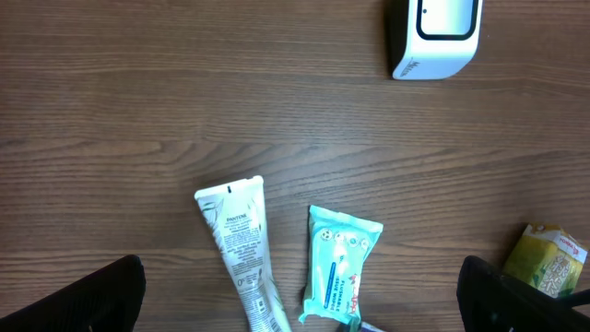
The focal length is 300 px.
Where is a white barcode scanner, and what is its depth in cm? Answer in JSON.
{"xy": [433, 32], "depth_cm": 33.6}
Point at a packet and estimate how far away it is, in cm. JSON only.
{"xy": [345, 234], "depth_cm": 31.1}
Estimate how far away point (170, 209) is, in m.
0.345
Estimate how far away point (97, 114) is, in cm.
34.7
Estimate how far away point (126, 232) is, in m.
0.336
